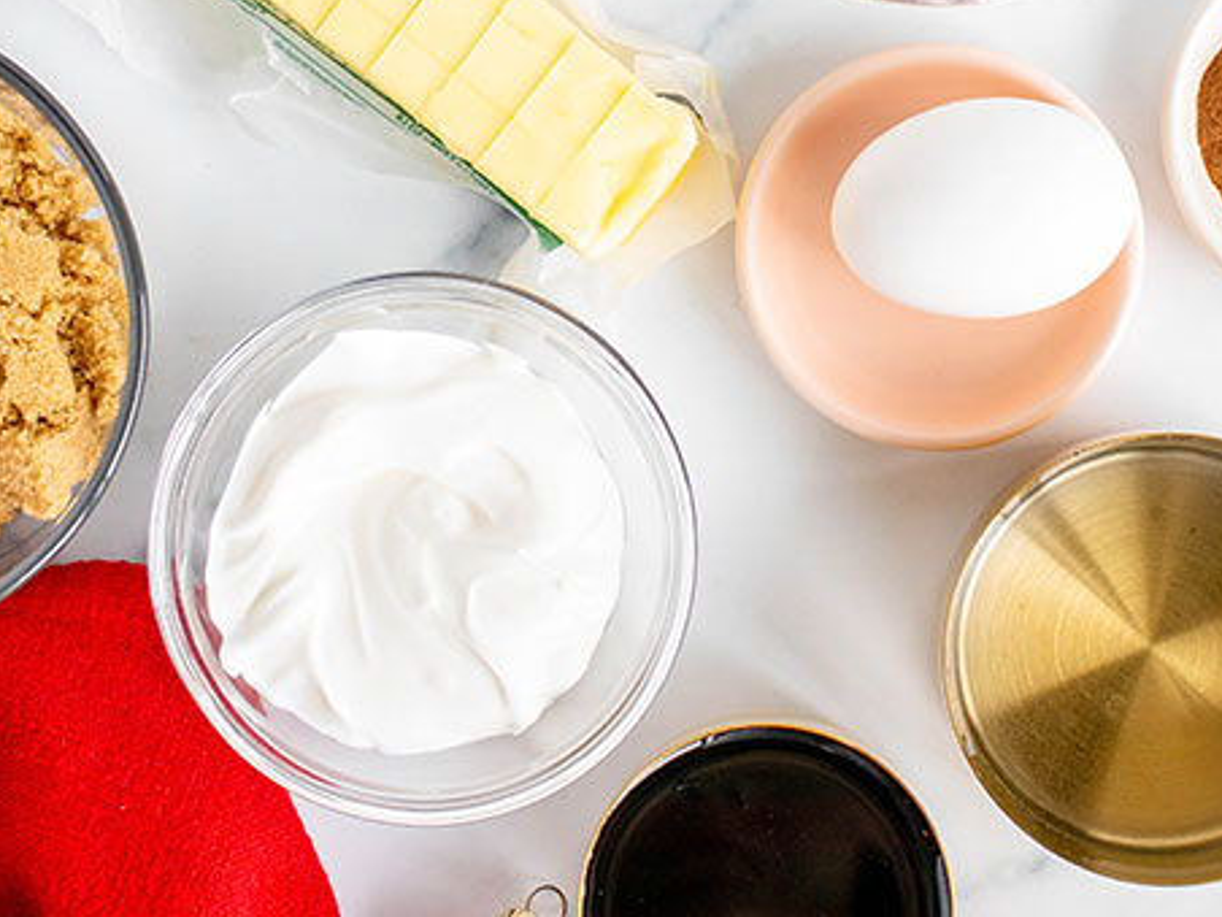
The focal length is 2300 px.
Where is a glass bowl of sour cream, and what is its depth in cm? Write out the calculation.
Position in the image: (420, 550)
Endpoints: (398, 274), (447, 820)
Size in the image = √((447 - 398)² + (820 - 274)²) = 548 px
Physical size ≈ 10.3 cm
Depth = focal length × physical size / size in the image = 2300 × 10.3 / 548 = 43.2 cm
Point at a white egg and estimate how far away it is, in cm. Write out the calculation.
Position in the image: (985, 209)
Endpoints: (831, 225), (1136, 190)
Size in the image = √((1136 - 831)² + (225 - 190)²) = 307 px
Physical size ≈ 5.5 cm
Depth = focal length × physical size / size in the image = 2300 × 5.5 / 307 = 41.2 cm
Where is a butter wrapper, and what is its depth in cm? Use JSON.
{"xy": [244, 31], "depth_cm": 45.3}
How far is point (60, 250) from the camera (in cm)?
42.0
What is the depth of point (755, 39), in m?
0.459
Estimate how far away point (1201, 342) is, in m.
0.463
